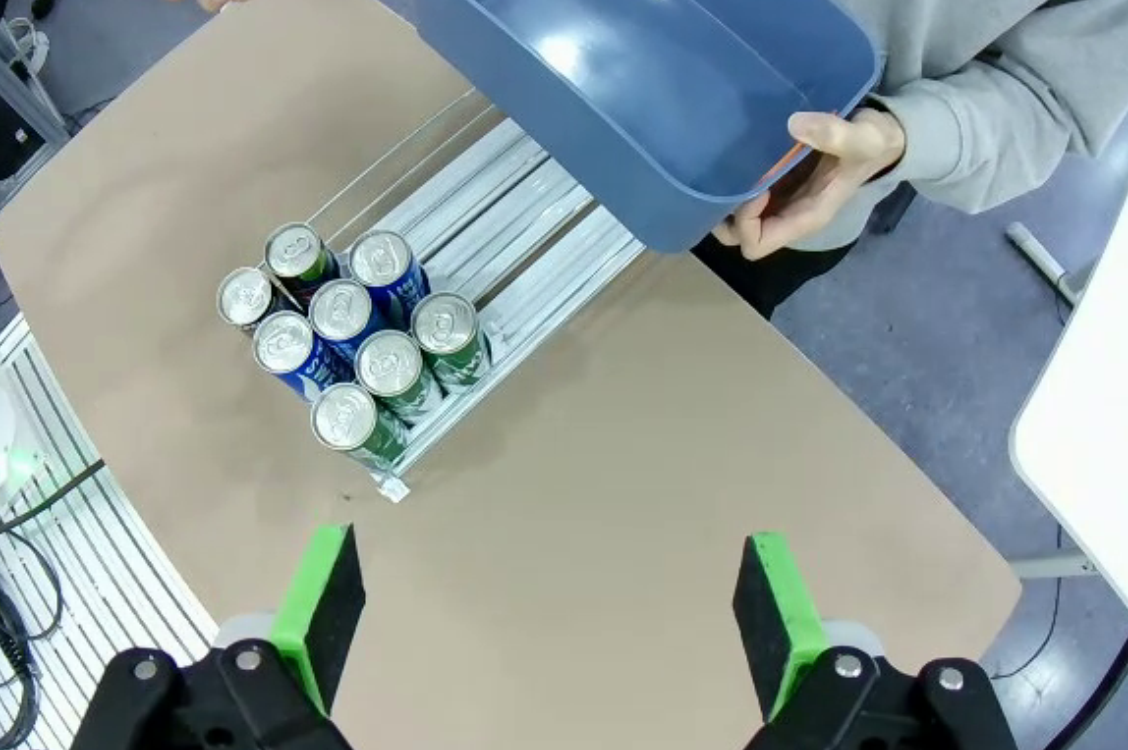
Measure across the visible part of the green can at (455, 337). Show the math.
True size ≈ 4.6 cm
Edges: (425, 354), (479, 325)
Apparent size = √((479 - 425)² + (354 - 325)²) = 61 px
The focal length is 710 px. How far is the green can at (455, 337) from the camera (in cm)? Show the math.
Depth = focal length · true size / apparent size = 710 · 4.6 / 61 = 53.5 cm
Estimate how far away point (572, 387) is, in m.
0.663
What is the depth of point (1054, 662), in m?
1.324
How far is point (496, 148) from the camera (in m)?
0.735
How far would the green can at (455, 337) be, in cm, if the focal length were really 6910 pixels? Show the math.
Depth = focal length · true size / apparent size = 6910 · 4.6 / 61 = 521.1 cm
